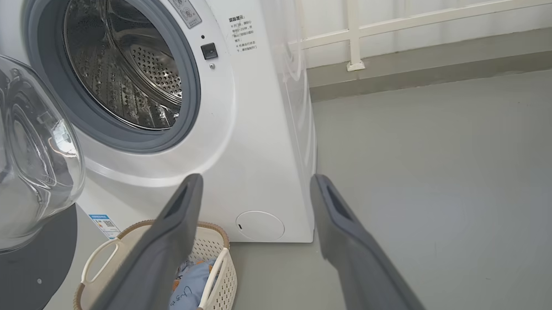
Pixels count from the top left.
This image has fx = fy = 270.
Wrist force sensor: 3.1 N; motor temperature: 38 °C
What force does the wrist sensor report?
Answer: 3.1 N
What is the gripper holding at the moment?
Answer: Nothing.
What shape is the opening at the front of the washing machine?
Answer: The opening is round.
How far from the camera would you say the blue sticker at 104,224 is? Tell me briefly.
Answer: About 670 millimeters.
Tell me which of the surface at 298,252 and the surface at 155,79 sits nearer to the lens. Tell me briefly.
Answer: the surface at 298,252
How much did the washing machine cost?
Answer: The photo can't tell us what the washing machine cost.
